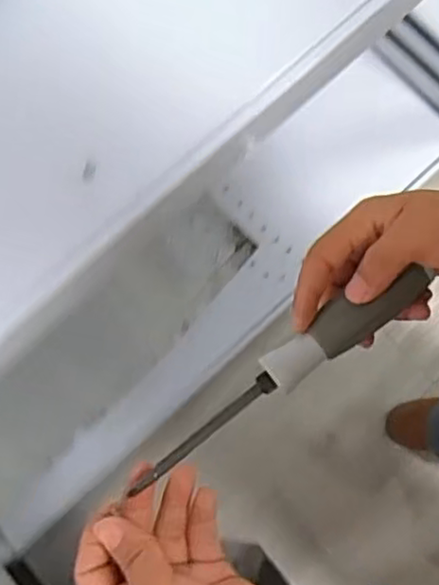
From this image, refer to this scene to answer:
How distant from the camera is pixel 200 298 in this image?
1157 mm

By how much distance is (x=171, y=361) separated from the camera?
1.229 metres

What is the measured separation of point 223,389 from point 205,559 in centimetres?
90.8

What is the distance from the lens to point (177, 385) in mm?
1260

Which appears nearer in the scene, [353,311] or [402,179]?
[353,311]

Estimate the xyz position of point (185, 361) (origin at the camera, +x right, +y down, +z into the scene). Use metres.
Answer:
(-0.056, 0.123, 1.244)

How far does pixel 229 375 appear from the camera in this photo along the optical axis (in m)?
1.297

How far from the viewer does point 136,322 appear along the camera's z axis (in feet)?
3.763

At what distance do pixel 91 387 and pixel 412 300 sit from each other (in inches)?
34.84

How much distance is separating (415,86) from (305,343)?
0.974m

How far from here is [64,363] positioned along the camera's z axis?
1.138 meters

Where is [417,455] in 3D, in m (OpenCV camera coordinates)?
(0.369, 0.302, 1.231)

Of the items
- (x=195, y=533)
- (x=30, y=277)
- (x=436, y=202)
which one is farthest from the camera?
(x=30, y=277)

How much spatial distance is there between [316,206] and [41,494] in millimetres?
695

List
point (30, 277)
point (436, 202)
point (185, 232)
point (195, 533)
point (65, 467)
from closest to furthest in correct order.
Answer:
point (436, 202), point (195, 533), point (30, 277), point (185, 232), point (65, 467)

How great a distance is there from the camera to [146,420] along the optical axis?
1265 mm

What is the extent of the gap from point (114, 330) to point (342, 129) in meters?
0.537

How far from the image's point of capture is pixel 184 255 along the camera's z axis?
1096 millimetres

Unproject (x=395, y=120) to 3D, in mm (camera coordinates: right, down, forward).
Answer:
(325, -320, 1204)

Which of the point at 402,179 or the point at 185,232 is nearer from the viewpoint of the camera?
the point at 185,232

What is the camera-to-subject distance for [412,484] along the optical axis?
125.9 centimetres

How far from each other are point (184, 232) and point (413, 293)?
73.2 centimetres

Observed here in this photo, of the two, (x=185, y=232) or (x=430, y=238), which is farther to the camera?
(x=185, y=232)
